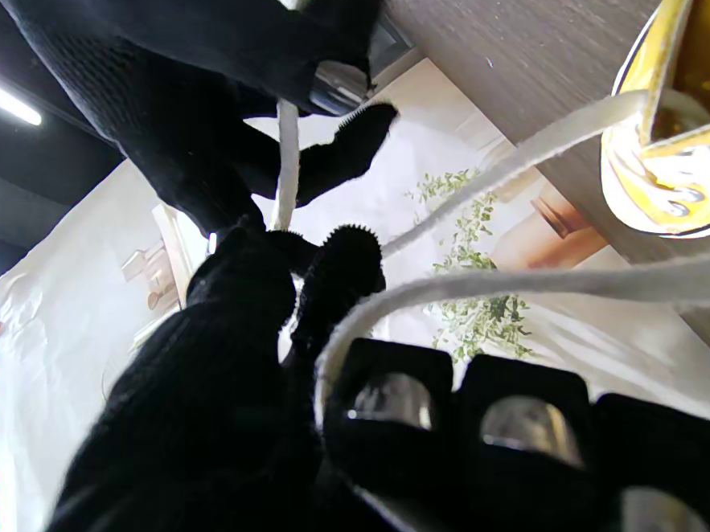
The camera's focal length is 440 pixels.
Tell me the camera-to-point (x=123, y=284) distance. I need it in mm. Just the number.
820
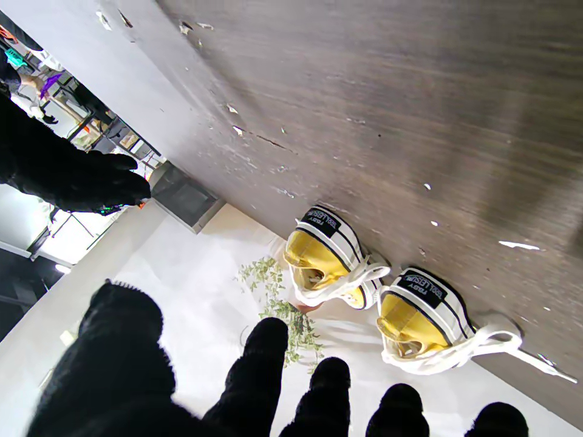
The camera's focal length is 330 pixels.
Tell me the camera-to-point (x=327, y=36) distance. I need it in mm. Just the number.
133
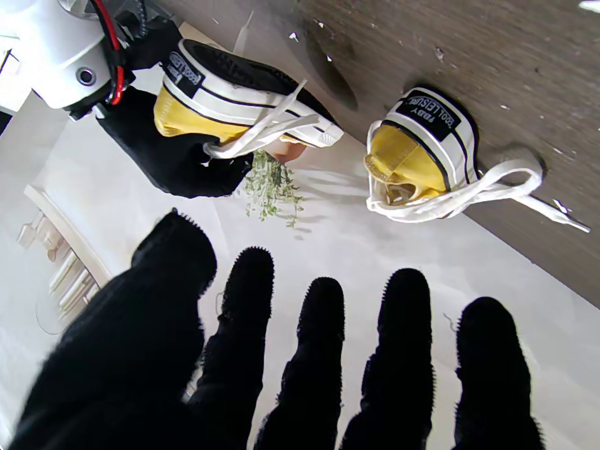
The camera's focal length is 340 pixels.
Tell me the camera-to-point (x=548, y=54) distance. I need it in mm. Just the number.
142
